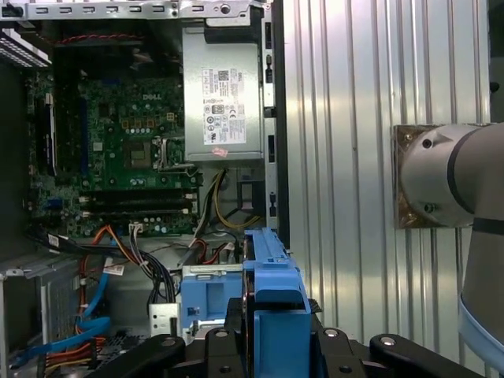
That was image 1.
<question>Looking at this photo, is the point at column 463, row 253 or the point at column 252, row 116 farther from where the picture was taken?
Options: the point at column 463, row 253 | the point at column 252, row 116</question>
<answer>the point at column 463, row 253</answer>
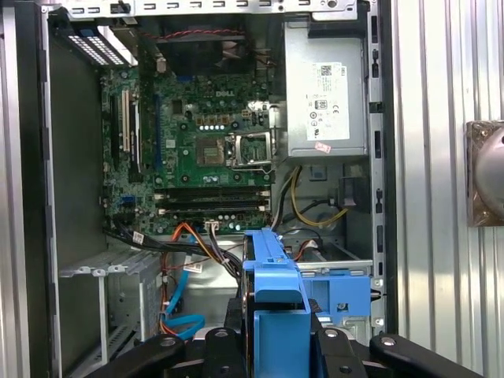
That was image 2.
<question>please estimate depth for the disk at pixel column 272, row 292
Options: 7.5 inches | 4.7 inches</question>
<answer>4.7 inches</answer>
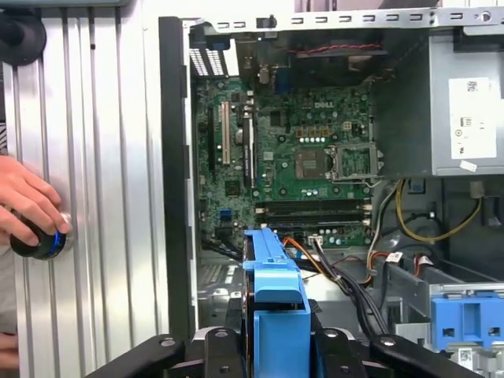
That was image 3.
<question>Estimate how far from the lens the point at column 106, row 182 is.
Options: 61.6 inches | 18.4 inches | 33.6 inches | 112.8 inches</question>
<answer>18.4 inches</answer>
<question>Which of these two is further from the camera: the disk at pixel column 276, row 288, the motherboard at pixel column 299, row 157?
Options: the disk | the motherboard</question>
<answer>the motherboard</answer>
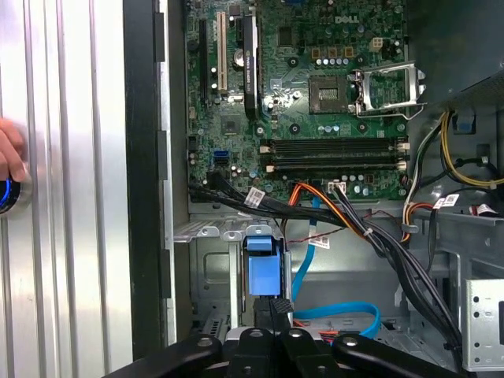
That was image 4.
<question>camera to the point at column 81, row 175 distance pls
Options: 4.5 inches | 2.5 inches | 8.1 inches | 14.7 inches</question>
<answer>14.7 inches</answer>
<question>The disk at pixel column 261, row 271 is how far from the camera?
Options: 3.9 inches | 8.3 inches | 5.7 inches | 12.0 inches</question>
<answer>8.3 inches</answer>
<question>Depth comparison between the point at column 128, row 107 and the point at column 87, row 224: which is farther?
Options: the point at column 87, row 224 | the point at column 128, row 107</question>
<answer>the point at column 87, row 224</answer>
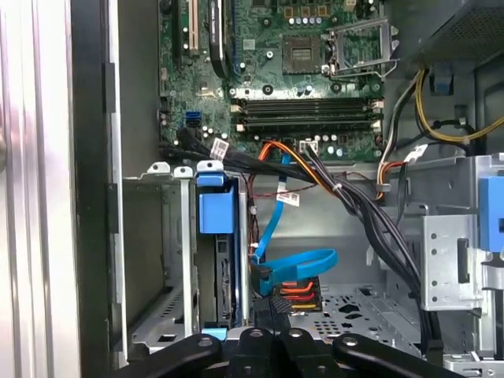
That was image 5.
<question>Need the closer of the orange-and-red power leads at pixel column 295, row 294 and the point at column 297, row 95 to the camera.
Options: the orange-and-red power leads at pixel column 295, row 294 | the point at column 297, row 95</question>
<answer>the orange-and-red power leads at pixel column 295, row 294</answer>
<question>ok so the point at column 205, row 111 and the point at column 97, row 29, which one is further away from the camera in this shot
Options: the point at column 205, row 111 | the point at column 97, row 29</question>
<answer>the point at column 205, row 111</answer>
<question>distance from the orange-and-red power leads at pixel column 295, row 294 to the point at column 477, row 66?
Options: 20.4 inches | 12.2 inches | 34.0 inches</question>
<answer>12.2 inches</answer>
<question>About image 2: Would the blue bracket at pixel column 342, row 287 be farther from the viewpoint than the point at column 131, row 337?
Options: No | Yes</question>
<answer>No</answer>
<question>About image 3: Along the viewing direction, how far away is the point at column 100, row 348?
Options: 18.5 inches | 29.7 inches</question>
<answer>18.5 inches</answer>
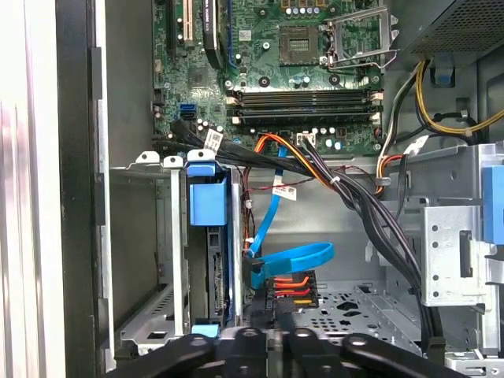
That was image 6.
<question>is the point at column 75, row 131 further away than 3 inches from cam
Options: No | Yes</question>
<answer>Yes</answer>
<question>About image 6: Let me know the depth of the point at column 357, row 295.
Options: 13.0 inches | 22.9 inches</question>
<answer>13.0 inches</answer>
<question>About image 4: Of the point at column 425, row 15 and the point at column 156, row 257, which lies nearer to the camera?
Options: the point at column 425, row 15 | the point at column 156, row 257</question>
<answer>the point at column 156, row 257</answer>
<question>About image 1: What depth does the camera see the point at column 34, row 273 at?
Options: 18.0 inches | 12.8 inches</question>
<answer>12.8 inches</answer>
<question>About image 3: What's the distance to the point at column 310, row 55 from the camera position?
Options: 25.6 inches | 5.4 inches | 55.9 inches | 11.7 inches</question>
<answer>11.7 inches</answer>
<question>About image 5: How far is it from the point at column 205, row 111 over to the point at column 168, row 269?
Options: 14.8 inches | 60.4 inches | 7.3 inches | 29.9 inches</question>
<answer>7.3 inches</answer>
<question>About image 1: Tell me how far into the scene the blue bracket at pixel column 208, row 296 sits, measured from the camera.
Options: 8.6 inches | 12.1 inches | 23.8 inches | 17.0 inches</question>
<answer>12.1 inches</answer>
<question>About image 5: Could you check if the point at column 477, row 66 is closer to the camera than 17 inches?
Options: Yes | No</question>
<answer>Yes</answer>
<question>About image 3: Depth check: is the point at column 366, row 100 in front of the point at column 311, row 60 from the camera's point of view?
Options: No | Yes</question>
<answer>No</answer>
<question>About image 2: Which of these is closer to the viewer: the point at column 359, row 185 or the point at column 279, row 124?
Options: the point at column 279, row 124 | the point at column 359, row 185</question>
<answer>the point at column 359, row 185</answer>
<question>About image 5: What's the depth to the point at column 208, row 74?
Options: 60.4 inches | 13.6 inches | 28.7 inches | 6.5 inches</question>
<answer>13.6 inches</answer>
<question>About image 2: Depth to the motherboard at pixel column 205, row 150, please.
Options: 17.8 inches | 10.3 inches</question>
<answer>17.8 inches</answer>
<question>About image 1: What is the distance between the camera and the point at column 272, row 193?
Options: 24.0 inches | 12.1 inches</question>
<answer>12.1 inches</answer>
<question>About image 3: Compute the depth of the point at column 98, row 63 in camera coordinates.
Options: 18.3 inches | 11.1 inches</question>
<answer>18.3 inches</answer>
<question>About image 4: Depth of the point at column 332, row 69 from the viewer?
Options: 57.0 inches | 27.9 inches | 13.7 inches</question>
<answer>13.7 inches</answer>
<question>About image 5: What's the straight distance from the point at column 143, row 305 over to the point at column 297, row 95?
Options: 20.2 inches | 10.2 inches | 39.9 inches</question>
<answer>10.2 inches</answer>
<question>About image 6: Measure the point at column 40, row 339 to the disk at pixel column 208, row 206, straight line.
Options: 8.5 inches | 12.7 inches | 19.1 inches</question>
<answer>12.7 inches</answer>
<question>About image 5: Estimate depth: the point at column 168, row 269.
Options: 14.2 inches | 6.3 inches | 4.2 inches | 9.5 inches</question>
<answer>14.2 inches</answer>
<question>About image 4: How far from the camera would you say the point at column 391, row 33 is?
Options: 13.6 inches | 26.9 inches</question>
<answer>13.6 inches</answer>
